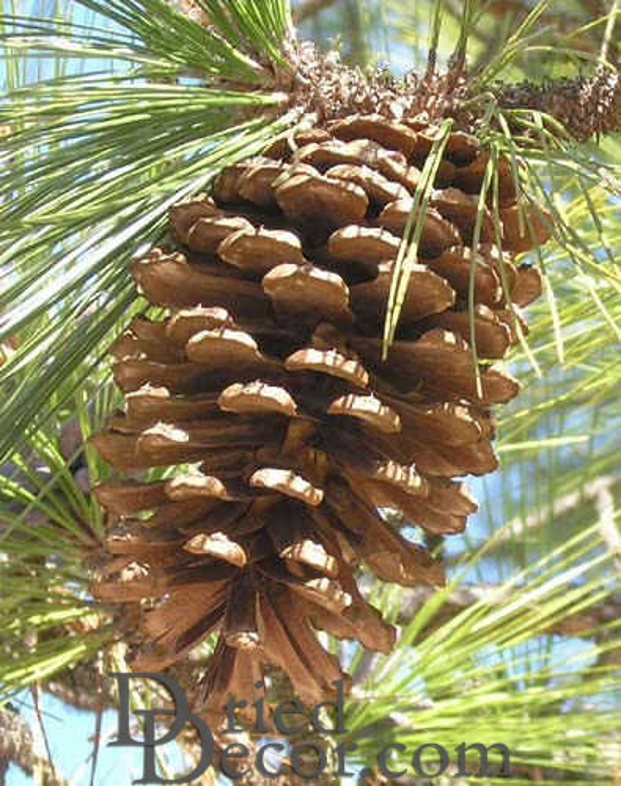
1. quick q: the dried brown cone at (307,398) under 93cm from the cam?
yes
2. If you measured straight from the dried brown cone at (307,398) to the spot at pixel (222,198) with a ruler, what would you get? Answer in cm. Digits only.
6.8
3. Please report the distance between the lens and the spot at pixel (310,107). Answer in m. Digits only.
0.592
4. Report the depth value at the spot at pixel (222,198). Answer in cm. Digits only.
57.3
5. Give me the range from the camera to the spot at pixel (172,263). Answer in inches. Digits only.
21.6
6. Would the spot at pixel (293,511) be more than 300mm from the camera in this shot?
yes
